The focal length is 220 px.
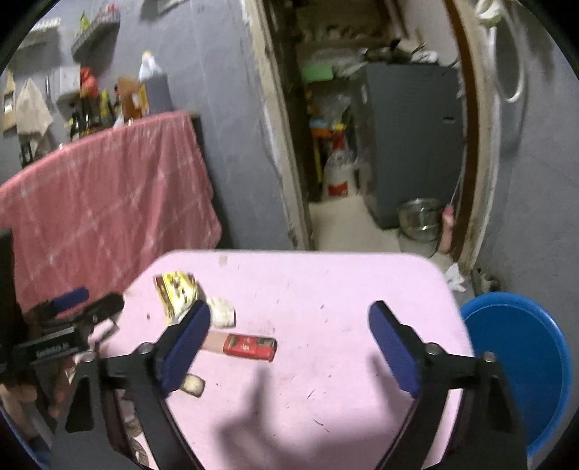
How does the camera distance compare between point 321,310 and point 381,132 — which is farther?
point 381,132

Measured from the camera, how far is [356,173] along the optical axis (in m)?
1.50

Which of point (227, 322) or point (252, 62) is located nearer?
point (227, 322)

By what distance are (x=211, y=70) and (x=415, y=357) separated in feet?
2.48

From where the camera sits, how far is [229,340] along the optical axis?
7.47 inches

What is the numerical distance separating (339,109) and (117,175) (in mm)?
1648

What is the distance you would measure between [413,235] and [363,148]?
0.61 m

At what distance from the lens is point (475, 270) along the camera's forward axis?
696 millimetres

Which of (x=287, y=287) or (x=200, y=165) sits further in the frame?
(x=200, y=165)

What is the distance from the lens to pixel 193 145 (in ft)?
1.79

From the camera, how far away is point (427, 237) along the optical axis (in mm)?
818

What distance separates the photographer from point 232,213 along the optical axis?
766mm

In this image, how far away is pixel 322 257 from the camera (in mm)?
283

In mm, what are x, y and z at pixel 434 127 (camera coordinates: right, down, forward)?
(685, -530, 766)

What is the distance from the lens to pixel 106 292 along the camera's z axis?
0.28 metres

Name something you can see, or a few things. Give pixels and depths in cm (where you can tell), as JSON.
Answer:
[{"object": "small red box", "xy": [250, 347], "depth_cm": 17.9}, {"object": "table", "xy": [326, 398], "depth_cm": 13.5}, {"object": "blue basin", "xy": [521, 365]}]

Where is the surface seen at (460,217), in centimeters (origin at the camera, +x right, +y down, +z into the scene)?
(73.1, -9.7, 72.3)

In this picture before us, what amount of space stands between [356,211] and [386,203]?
0.34m
